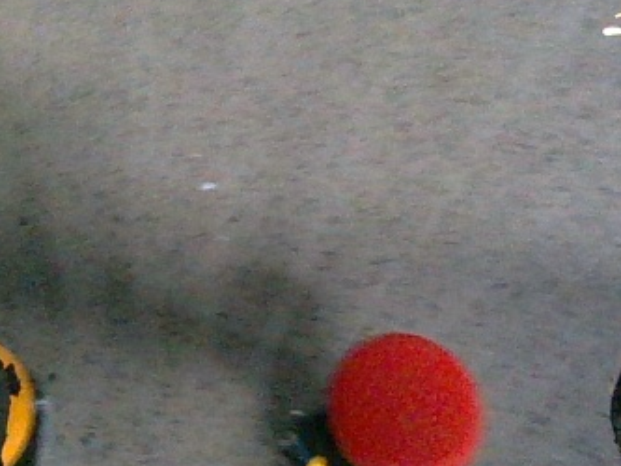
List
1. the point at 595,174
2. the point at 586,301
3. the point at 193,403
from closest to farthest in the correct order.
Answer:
the point at 193,403 → the point at 586,301 → the point at 595,174

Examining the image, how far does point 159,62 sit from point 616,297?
20.7 cm

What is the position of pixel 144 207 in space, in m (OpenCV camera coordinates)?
(-0.064, -0.010, 0.280)

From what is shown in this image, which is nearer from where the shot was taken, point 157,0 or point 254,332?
point 254,332

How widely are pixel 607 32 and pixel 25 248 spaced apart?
0.945ft

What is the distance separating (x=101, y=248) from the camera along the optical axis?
0.268 metres

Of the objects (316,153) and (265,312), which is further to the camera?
(316,153)

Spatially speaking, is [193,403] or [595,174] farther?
[595,174]

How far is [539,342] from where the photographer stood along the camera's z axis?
27.8cm

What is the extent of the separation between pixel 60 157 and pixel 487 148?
0.176 metres

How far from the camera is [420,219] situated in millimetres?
297

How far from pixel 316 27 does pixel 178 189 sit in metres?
0.110

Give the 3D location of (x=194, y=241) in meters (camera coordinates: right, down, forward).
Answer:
(-0.043, 0.003, 0.276)

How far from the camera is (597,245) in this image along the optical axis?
0.305m

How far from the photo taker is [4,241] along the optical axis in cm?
26.3

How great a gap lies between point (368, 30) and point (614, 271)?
14.8 cm

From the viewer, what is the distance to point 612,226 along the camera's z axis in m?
0.311

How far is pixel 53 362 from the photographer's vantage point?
0.244 m

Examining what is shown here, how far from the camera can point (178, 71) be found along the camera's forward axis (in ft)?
1.037

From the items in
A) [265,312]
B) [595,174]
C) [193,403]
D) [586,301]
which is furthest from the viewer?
[595,174]

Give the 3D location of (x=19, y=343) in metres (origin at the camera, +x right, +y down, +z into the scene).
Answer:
(-0.099, 0.038, 0.245)

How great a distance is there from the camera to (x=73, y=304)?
0.256 meters

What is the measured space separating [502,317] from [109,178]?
6.18 inches
